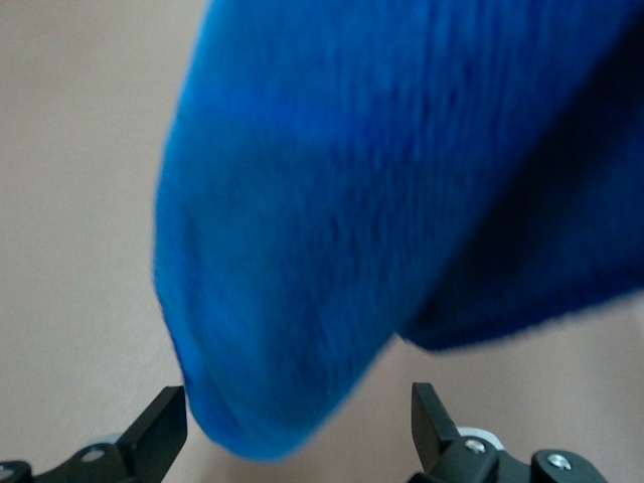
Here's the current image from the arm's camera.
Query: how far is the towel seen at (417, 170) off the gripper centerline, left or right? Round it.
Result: Just about 0.03 m to the right.
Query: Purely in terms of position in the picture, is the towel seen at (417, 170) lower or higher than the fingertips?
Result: In the picture, the towel seen at (417, 170) appears higher than the fingertips.
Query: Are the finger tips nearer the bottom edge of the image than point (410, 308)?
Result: Yes.
